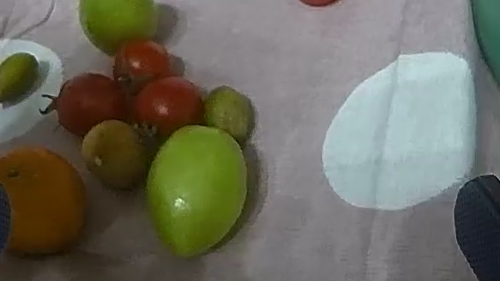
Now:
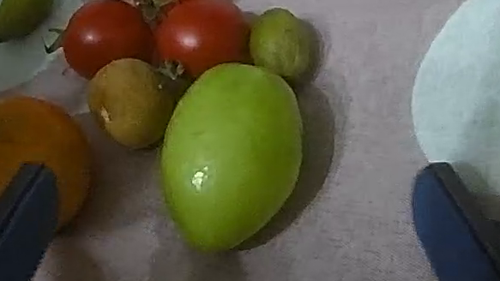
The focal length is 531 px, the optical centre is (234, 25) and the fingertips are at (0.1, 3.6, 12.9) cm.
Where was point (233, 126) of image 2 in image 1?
[199, 169]
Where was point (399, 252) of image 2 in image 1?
[316, 255]
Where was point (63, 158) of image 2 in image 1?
[69, 193]
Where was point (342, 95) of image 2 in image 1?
[274, 149]
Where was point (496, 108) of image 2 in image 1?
[381, 155]
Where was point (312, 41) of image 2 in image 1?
[251, 110]
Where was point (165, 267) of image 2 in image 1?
[150, 270]
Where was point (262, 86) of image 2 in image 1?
[218, 141]
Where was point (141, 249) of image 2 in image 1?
[130, 258]
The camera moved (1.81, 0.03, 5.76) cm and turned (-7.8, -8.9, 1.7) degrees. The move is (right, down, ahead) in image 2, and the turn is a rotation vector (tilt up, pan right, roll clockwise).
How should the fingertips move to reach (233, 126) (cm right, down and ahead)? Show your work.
In image 1: (199, 169)
Lens distortion: small
With the camera's turn undone = (199, 169) rotated by (7.8, 8.9, -1.7) degrees = (285, 94)
Disparity in x = 285 - 233 = 52 px
Pixels from centre = 285 - 234 = 51 px
Depth = (focal length · move right - pixels from centre · move ahead) / disparity = (531 · 1.81 - 51 · 5.76) / 52 = (961.11 - 293.76) / 52 = 667.35 / 52 = 12.8 cm
Right of the camera = (x - centre x) · depth / focal length = (233 - 234) · 12.8 / 531 = 0.0 cm
Down from the camera = (y - centre y) · depth / focal length = (126 - 25) · 12.8 / 531 = 2.4 cm
From the fingertips = (right, down, depth) - fingertips = (0.0, 2.4, 12.8) - (0.1, 3.6, 12.9) = (-0.1, -1.2, -0.1) cm
If I closed now, would that point be between the fingertips? maybe
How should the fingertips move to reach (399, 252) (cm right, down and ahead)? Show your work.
In image 1: (316, 255)
Lens distortion: large, but it mostly cancels out here
With the camera's turn undone = (316, 255) rotated by (7.8, 8.9, -1.7) degrees = (403, 176)
Disparity in y = 176 - 252 = -76 px
Pixels from centre = 176 - 25 = 151 px
Depth = (focal length · move down - pixels from centre · move ahead) / disparity = (531 · 0.03 - 151 · 5.76) / (-76) = (15.93 - 869.76) / (-76) = -853.83 / (-76) = 11.2 cm
Right of the camera ≈ 3.9 cm
Down from the camera ≈ 5.3 cm
From the fingertips = (right, down, depth) - fingertips = (3.9, 5.3, 11.2) - (0.1, 3.6, 12.9) = (3.8, 1.7, -1.7) cm
If I closed now, would that point be between the fingertips? maybe
